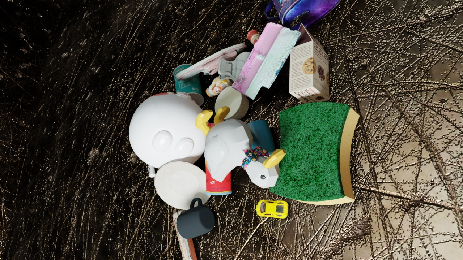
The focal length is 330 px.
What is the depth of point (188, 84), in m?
1.213
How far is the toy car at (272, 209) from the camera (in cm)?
90.4
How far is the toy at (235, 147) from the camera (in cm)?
88.8
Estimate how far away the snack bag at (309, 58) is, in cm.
92.5
